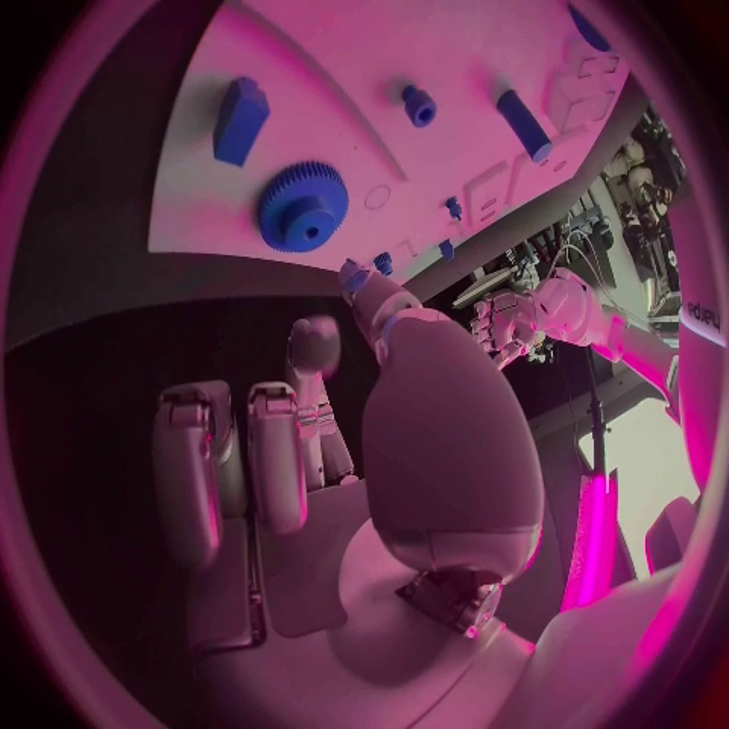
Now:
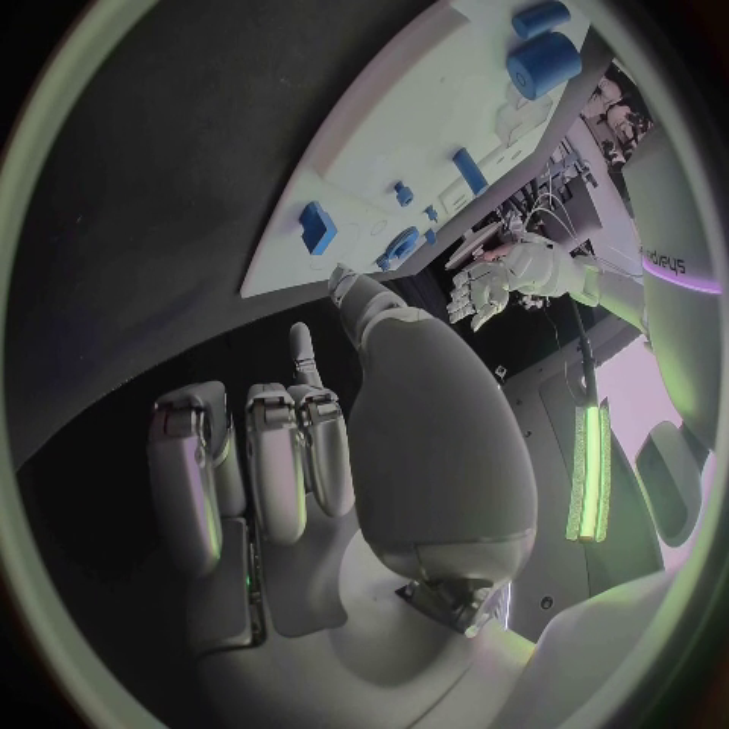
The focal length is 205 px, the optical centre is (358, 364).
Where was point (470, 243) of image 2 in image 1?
[480, 285]
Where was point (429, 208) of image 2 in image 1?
[451, 201]
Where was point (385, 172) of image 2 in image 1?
[386, 47]
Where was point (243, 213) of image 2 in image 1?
[138, 94]
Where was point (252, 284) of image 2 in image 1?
[167, 231]
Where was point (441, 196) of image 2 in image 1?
[468, 187]
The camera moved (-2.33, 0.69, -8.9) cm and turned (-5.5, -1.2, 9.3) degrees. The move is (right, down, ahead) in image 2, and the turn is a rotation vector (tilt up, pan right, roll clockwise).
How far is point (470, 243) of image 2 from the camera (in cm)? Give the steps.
Match in image 1: (480, 285)
Lens distortion: too large to triangulate
Depth: about 136.5 cm
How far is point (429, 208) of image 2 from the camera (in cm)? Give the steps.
Match in image 1: (451, 201)
Lens distortion: too large to triangulate
Depth: about 25.4 cm
